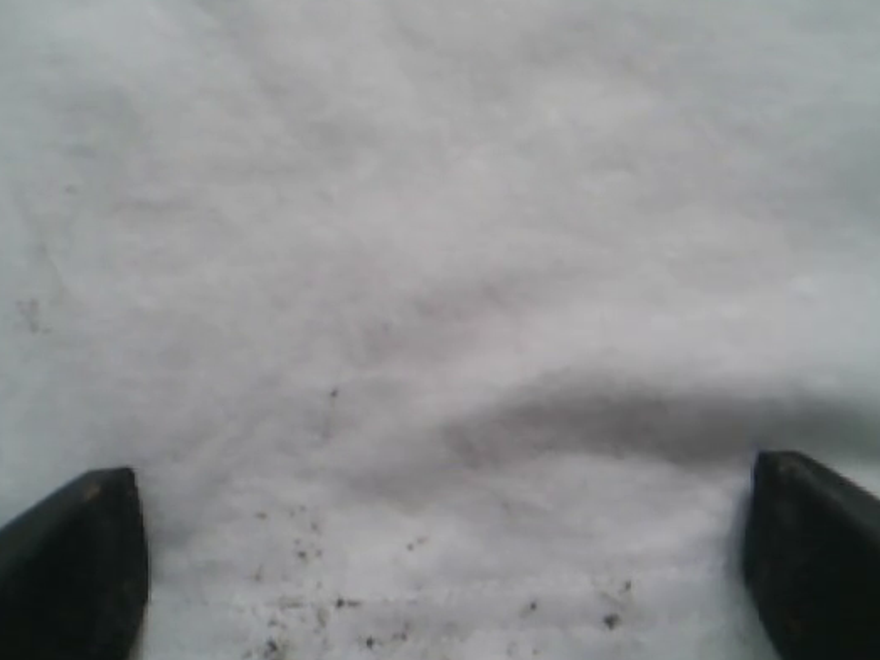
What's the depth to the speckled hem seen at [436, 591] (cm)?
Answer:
12.4 centimeters
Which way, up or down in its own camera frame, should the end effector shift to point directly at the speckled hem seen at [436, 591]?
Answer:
down
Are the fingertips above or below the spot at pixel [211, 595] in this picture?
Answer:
above
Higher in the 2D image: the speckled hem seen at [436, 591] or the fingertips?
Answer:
the fingertips
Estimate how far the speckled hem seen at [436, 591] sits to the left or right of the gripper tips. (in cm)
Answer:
left by 0.1 centimeters
